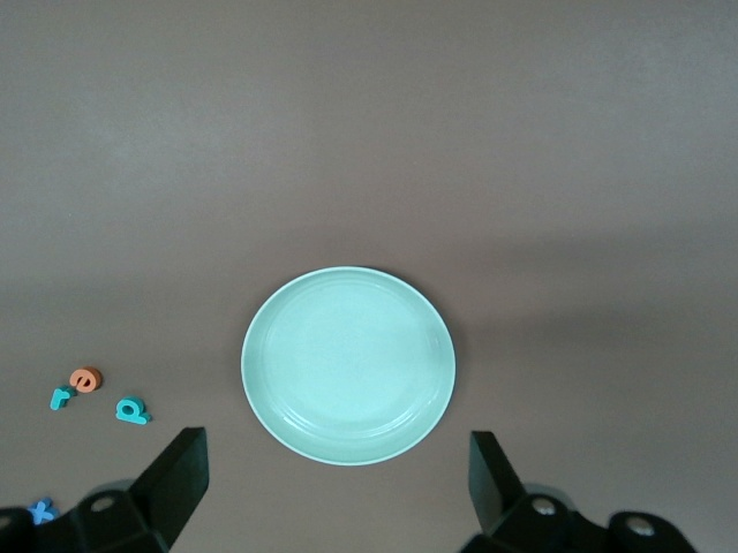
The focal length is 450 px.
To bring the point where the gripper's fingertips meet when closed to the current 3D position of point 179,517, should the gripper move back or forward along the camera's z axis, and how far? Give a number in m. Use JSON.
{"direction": "back", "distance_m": 0.037}

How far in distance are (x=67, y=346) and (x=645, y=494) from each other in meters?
0.610

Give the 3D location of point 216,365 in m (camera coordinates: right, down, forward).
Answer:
(-0.155, 0.087, 0.444)

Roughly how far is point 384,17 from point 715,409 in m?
0.484

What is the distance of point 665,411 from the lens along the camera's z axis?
1.439 feet

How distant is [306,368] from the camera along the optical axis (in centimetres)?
43.6

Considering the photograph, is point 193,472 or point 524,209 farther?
point 524,209

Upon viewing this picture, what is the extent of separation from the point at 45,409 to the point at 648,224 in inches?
24.52

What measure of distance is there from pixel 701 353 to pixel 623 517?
417 millimetres

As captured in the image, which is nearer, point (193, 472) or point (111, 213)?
point (193, 472)

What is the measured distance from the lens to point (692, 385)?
432 millimetres

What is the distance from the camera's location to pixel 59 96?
1.291ft

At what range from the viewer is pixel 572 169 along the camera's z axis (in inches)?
15.49

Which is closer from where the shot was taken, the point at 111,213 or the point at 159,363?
the point at 111,213

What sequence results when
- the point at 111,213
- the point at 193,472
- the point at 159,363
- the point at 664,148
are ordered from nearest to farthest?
1. the point at 193,472
2. the point at 664,148
3. the point at 111,213
4. the point at 159,363

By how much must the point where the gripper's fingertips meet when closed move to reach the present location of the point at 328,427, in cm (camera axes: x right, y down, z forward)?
(-3.3, 9.0, 28.1)

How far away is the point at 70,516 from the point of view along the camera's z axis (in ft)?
0.336

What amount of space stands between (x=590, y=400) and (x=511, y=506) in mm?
380

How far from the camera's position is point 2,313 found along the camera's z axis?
0.439 m

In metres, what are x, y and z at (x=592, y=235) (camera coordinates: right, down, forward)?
(0.201, -0.039, 0.405)

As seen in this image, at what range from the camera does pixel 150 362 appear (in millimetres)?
446

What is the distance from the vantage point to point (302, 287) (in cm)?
41.0

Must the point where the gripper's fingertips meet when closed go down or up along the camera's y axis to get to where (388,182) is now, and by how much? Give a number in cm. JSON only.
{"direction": "up", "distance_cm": 14.6}

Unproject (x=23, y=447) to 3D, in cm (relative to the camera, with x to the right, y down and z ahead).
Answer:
(-37.1, 18.0, 47.1)

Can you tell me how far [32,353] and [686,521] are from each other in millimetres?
695

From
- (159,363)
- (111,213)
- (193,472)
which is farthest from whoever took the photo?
(159,363)

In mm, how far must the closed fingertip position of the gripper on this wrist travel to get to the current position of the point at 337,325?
265
